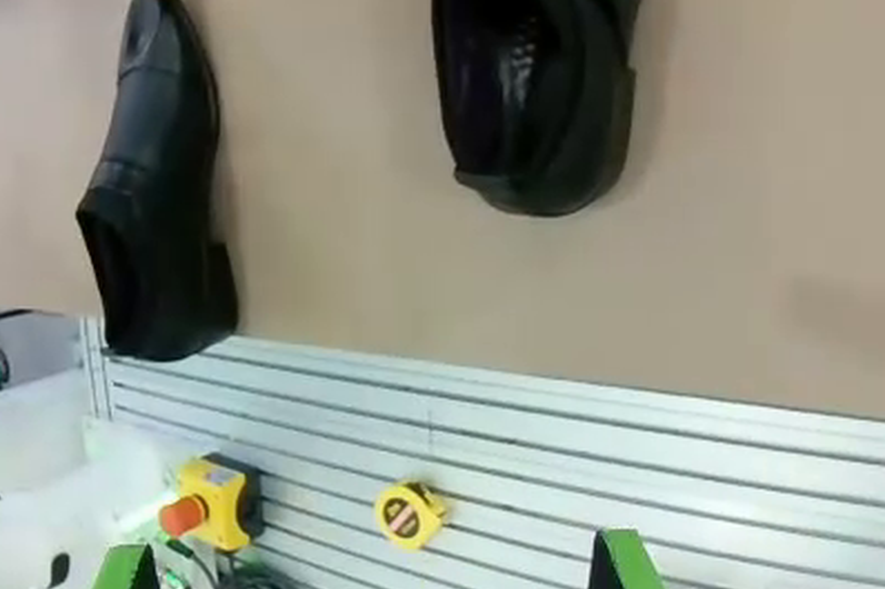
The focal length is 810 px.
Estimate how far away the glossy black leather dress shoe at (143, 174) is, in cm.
57.6
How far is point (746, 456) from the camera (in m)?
0.52
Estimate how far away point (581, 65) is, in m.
0.33
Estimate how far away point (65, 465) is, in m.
2.02
